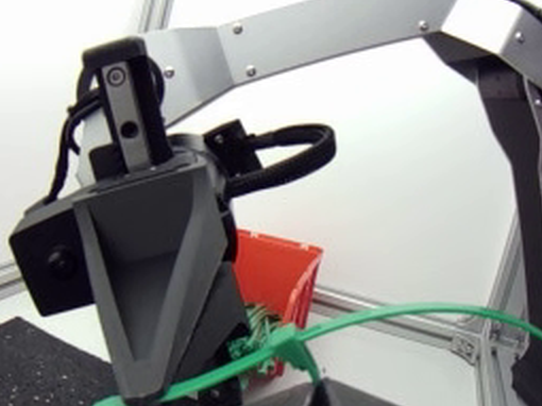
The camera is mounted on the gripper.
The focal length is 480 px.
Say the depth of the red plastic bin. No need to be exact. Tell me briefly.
From where the picture was taken, the red plastic bin is about 72 centimetres away.
